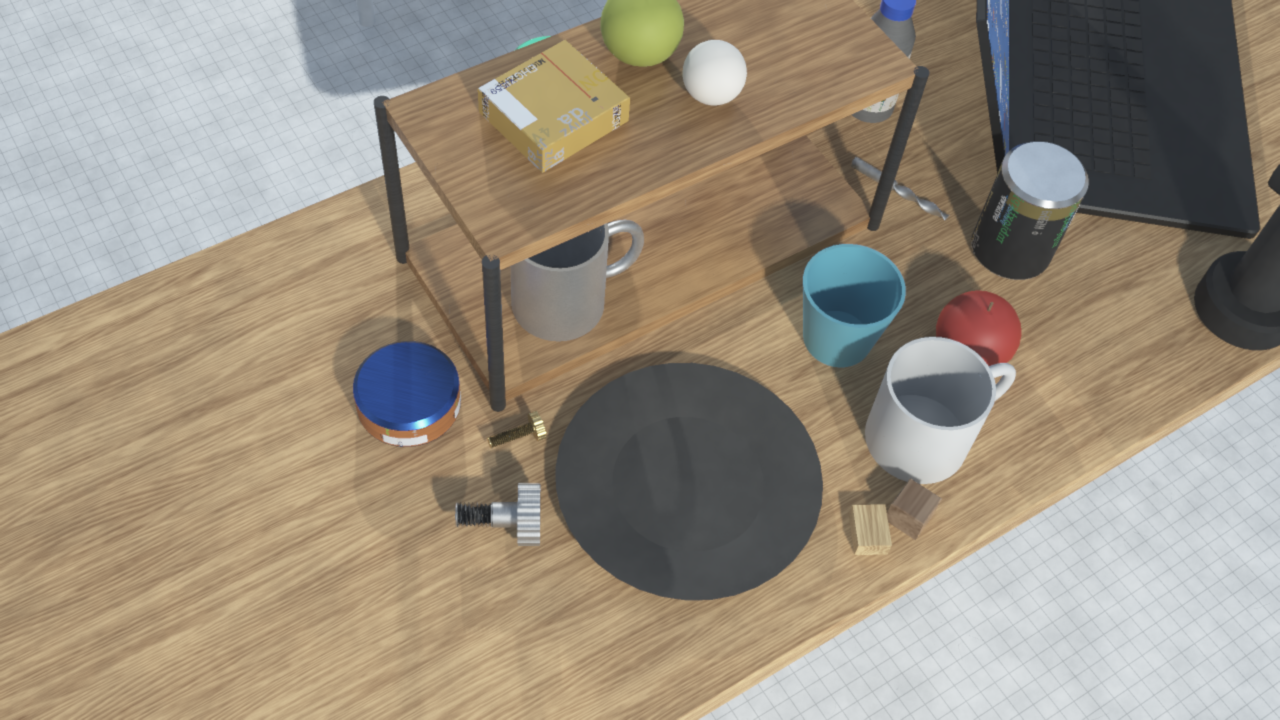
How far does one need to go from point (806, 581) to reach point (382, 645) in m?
0.327

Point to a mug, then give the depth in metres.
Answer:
(934, 397), 1.171 metres

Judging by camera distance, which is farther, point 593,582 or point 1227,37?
point 1227,37

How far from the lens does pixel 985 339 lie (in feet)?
3.758

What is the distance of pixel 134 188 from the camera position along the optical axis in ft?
7.130

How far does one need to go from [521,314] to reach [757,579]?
0.296m

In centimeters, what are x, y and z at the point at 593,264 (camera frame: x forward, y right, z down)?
(109.9, -3.7, -7.5)

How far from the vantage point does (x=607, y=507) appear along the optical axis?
109.7 cm

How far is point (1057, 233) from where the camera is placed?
1199mm

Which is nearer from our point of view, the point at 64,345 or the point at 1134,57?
the point at 64,345

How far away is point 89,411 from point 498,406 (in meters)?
0.330

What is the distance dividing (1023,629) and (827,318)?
911 millimetres

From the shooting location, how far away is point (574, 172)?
3.393 ft

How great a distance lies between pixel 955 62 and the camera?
139.9 cm

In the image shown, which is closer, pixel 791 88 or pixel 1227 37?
pixel 791 88

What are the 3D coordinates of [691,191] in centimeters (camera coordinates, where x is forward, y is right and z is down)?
(126.8, 4.7, -15.4)

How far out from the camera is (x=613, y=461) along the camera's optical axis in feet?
3.684

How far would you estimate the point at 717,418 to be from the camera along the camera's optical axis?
115.0cm
